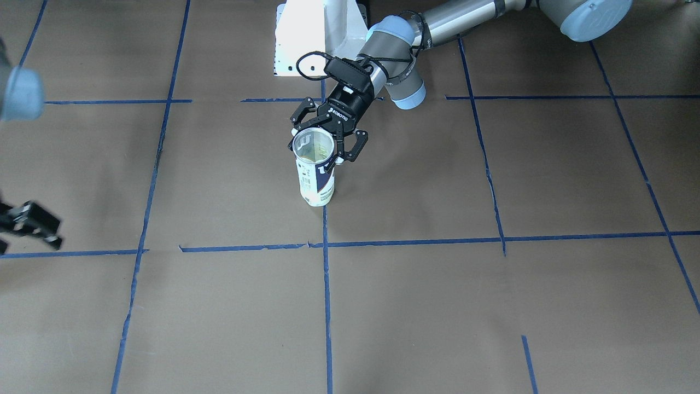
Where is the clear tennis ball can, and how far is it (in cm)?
(313, 147), 76.0 cm
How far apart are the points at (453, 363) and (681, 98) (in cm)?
100.4
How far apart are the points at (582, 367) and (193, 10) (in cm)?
132.8
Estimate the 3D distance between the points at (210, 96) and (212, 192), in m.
0.28
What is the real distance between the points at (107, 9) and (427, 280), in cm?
115.7
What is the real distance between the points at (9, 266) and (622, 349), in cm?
127.2
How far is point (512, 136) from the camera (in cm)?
97.5
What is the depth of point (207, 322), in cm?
75.9
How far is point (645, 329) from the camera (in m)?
0.79
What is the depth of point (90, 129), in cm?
92.5
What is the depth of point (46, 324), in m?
0.74
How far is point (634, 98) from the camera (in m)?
1.05
